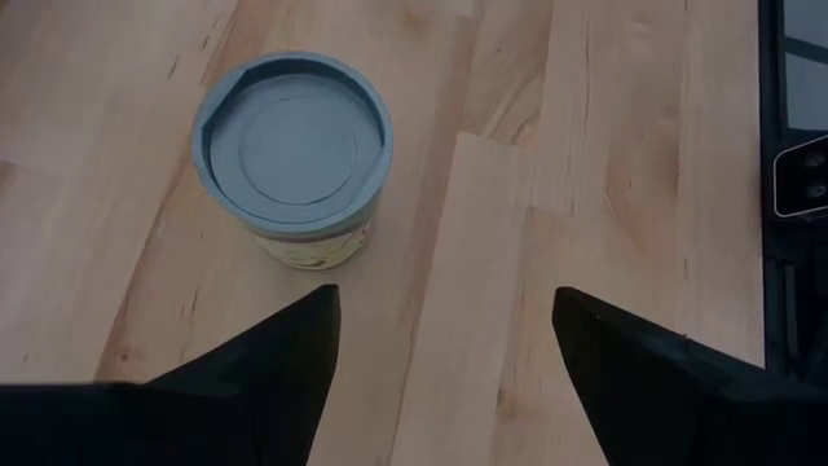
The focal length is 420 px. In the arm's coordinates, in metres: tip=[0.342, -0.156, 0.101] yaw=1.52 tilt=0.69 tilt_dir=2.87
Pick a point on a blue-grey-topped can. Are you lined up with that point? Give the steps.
Blue-grey-topped can: at (294, 130)
Where the gripper would land, going straight down: (401, 341)
Offset right in the picture ≈ -0.049 m
Offset up in the picture ≈ 0.067 m
Picture right, in the arm's axes = (cos(yaw), sin(yaw)) = (cos(1.52), sin(1.52)) = (0.051, 0.999)
Picture up, in the arm's axes = (-sin(yaw), cos(yaw)) = (-0.999, 0.051)
Move = offset right · picture right + offset up · picture up = -0.049 · (0.051, 0.999) + 0.067 · (-0.999, 0.051) = (-0.069, -0.046) m
Goal = tip + move = (0.342, -0.156) + (-0.069, -0.046) = (0.273, -0.202) m
Distance to move = √((-0.069)² + (-0.046)²) = 0.083 m
Lined up (within 0.02 m)? 0.083 ≥ 0.02, so no
